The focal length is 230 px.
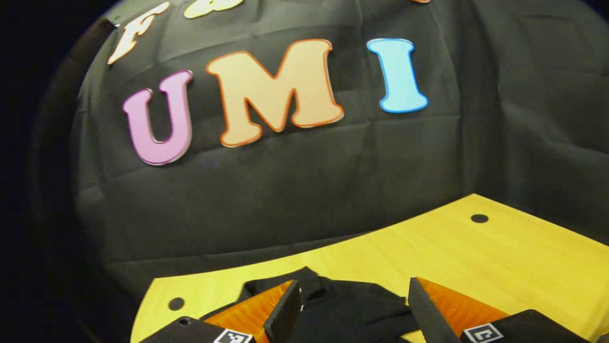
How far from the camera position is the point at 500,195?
1.644 feet

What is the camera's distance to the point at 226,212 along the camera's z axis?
0.61 m

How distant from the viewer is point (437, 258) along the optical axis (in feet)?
1.15

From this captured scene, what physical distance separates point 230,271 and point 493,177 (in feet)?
2.68

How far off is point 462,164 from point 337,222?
0.42 meters

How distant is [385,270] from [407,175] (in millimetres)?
307

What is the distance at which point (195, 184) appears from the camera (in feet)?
1.94

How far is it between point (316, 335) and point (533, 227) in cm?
55.2

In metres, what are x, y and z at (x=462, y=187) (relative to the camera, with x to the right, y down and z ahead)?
(0.464, 0.046, 0.524)

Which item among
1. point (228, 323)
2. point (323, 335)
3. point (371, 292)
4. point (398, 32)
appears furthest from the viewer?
point (398, 32)

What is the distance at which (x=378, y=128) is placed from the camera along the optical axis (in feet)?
1.77

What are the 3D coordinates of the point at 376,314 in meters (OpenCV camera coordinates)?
(0.097, 0.247, 0.251)

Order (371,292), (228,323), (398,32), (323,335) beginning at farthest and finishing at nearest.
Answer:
(398,32) > (371,292) > (323,335) > (228,323)

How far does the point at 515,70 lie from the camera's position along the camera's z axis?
36.0cm

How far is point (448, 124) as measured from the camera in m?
0.50

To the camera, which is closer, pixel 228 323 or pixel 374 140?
pixel 228 323

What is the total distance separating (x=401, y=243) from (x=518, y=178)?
0.49 meters

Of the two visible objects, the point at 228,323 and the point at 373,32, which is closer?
the point at 228,323

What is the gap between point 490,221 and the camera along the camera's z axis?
386mm

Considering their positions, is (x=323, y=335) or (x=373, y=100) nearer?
(x=323, y=335)

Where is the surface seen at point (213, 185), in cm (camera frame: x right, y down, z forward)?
(-26.8, 4.1, 59.5)

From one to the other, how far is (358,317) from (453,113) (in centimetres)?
60.3

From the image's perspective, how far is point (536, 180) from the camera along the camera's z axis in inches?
15.93
